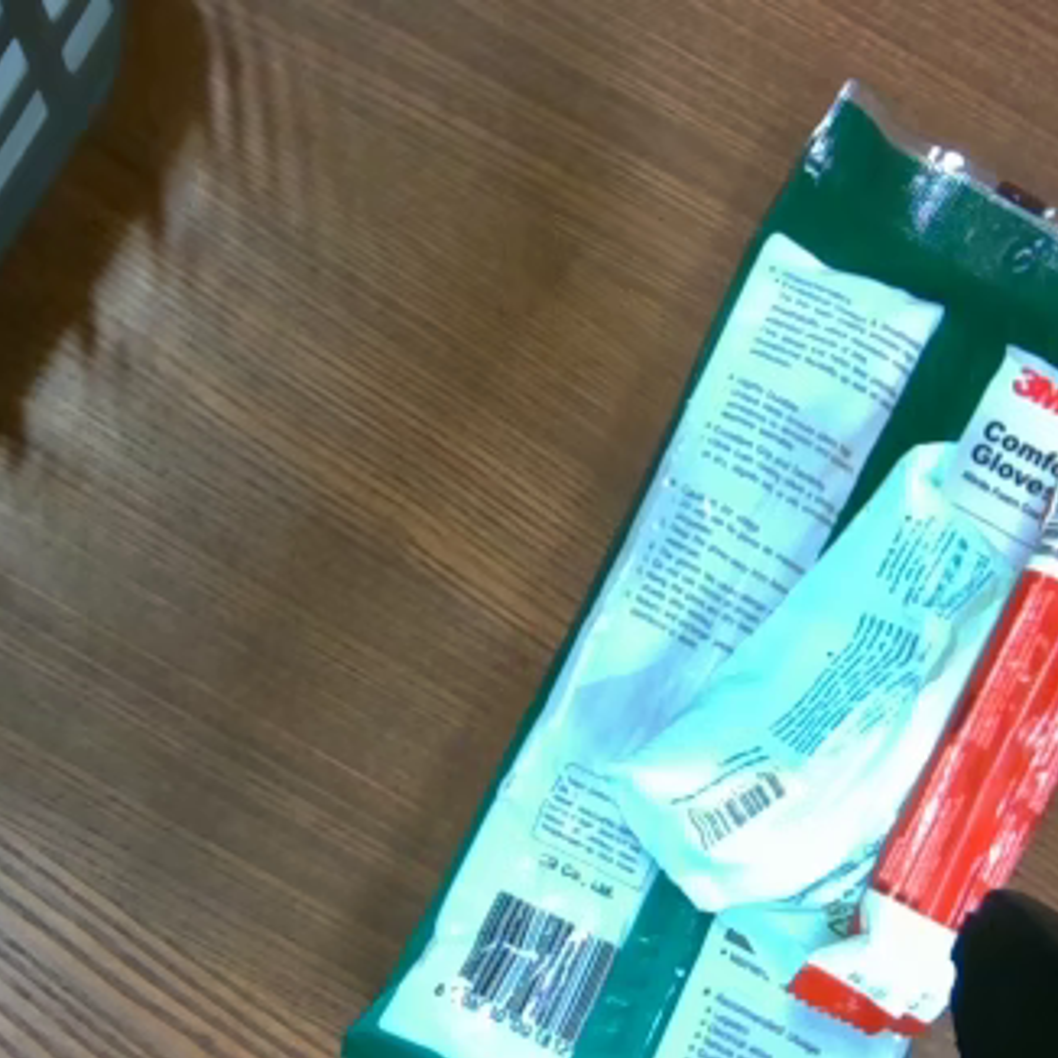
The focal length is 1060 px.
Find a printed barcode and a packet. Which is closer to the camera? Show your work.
Printed barcode: pixel (533, 975), depth ≈ 27.1 cm
Packet: pixel (877, 978), depth ≈ 24.1 cm
Comparison: 24.1 < 27.1
Closer: packet
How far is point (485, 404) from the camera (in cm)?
29.6
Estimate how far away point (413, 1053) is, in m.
0.269
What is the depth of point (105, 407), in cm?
29.2
